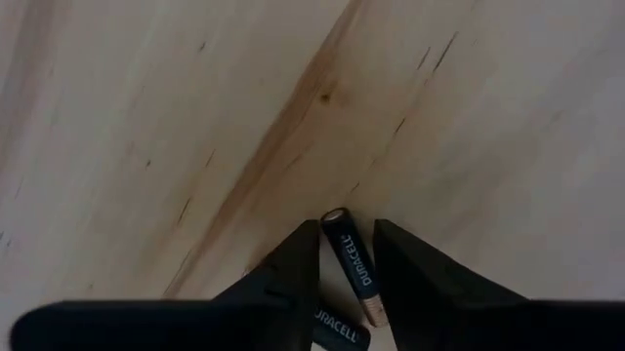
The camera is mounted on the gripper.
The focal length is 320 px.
> Distance from camera to the dark battery seen at x=353, y=268: does it exceed 4.2 cm? Answer yes or no.
Yes
> Give the depth of the spot at x=420, y=130 relative to the camera.
9.4 cm
> What's the as-the-crow-flies distance from the dark battery seen at x=353, y=268 to the spot at x=544, y=132?
7.1 cm
> Estimate how far from the lens the spot at x=562, y=32 is.
8.7 cm
> How far from the spot at x=562, y=32 is the spot at x=399, y=62?
4.5 cm
> the depth at the spot at x=336, y=212?
9.9 cm
